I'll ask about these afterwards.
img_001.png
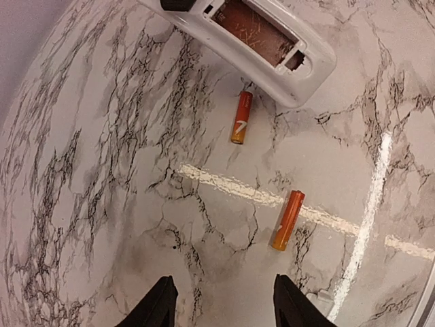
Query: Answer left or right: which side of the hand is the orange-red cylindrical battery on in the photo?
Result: Right
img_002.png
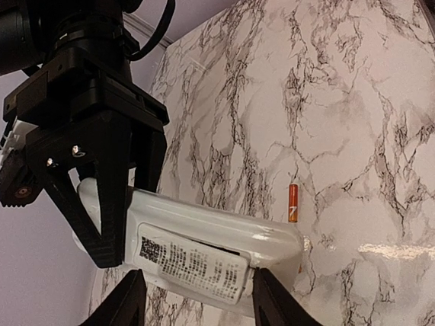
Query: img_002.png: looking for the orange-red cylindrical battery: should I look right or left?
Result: Right
